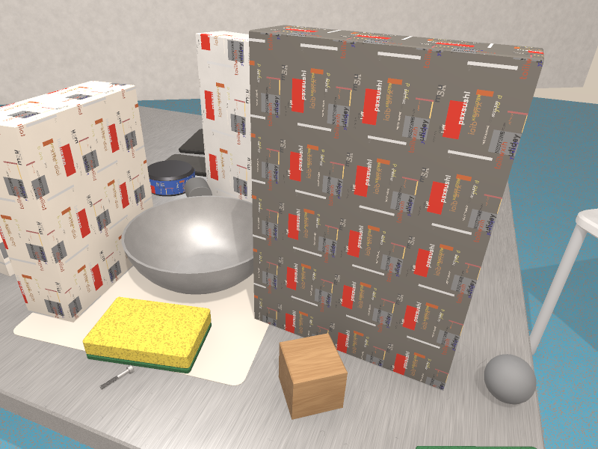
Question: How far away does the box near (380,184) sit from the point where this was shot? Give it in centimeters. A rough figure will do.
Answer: 34

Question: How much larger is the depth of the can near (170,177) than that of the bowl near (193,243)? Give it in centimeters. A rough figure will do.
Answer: 13

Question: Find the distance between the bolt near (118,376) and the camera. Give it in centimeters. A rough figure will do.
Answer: 39

